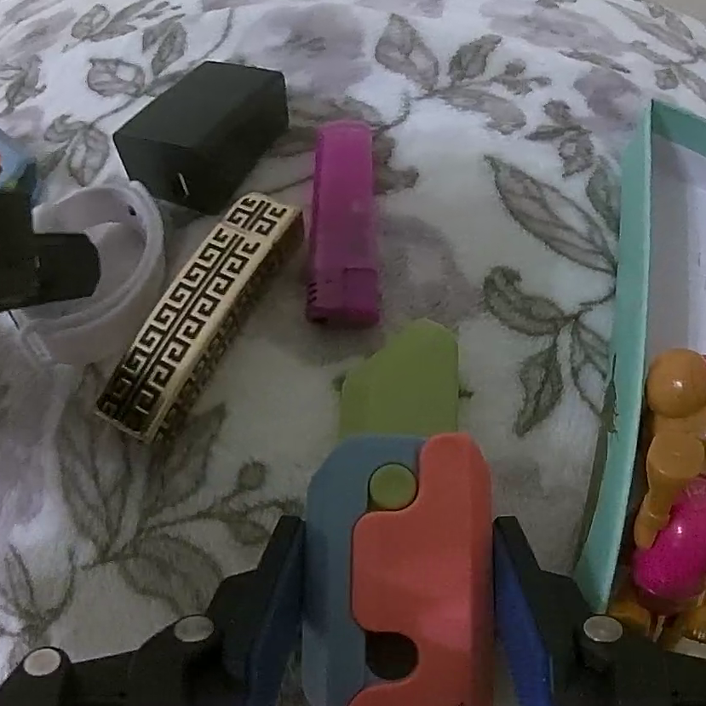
[request] Hey, how wide's the magenta block, in m? Digits only.
[reply] 0.020
[request] In this picture, how far from the camera is the gold-and-black patterned bar, in m? Digits only.
[reply] 0.128
[request] Can you measure the black charger seen at x=208, y=133 to the gold-and-black patterned bar seen at x=198, y=322, in m? Digits only.
[reply] 0.060
